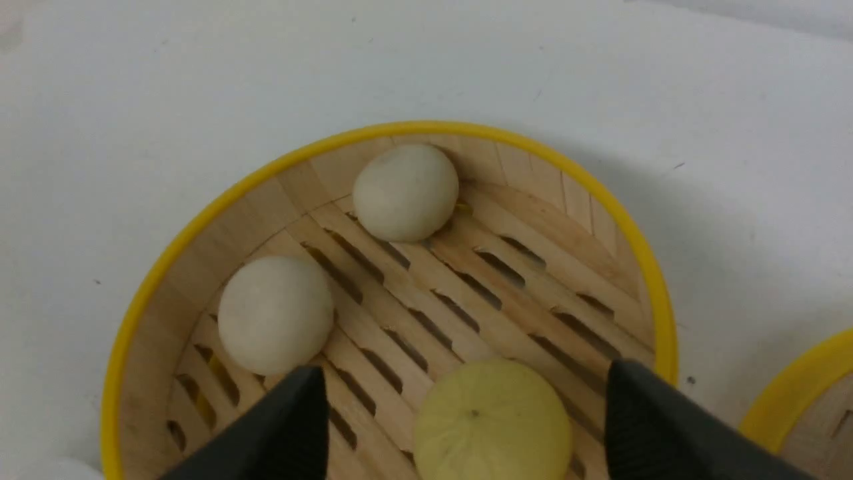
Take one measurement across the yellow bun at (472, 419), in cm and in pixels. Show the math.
Actual span: about 5.5 cm
Opposite edges: (415, 419), (570, 419)
Apparent span = 570 - 415 = 155 px
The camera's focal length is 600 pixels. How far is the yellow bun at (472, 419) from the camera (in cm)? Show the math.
Distance from the camera = focal length * actual span / apparent span = 600 * 5.5 / 155 = 21.3 cm
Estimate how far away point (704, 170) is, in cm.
33.0
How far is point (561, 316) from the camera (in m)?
0.266
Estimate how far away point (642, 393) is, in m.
0.099
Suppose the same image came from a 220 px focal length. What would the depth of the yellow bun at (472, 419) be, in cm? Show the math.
Distance from the camera = focal length * actual span / apparent span = 220 * 5.5 / 155 = 7.8 cm
